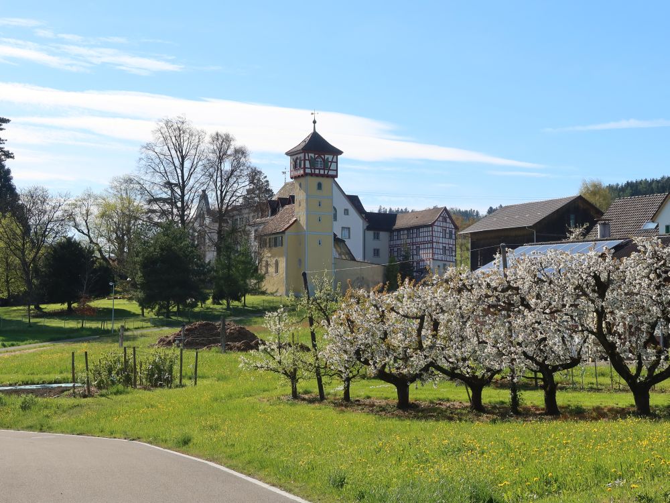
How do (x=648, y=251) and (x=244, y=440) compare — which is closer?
(x=244, y=440)

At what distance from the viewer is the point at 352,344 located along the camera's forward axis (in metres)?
20.9

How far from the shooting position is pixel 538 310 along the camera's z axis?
60.2 feet

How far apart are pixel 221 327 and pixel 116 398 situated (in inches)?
619

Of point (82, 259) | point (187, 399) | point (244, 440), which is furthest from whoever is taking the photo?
point (82, 259)

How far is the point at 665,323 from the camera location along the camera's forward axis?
719 inches

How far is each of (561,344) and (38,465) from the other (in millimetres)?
12343

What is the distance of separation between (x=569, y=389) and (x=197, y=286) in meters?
43.8

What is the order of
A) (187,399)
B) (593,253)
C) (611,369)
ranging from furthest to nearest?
(611,369) > (187,399) > (593,253)

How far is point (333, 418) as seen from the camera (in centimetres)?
1819

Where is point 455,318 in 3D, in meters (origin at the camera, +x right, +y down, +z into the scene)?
(3.31, 1.85, 19.75)

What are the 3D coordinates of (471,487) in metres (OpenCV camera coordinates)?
(1.87, 3.24, 9.90)

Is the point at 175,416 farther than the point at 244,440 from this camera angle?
Yes

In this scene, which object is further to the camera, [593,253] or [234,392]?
[234,392]

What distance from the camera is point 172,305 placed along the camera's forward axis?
66.1 m

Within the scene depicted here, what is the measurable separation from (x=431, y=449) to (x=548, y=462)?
2.50 meters

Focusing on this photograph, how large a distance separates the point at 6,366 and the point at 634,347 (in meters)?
29.6

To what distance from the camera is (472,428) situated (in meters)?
15.4

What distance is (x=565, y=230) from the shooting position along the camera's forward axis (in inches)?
2603

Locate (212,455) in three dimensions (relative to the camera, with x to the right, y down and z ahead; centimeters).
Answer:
(-244, 404, 1430)

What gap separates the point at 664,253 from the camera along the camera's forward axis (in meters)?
18.4

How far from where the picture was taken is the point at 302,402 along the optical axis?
72.9 ft

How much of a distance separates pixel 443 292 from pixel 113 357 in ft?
47.1
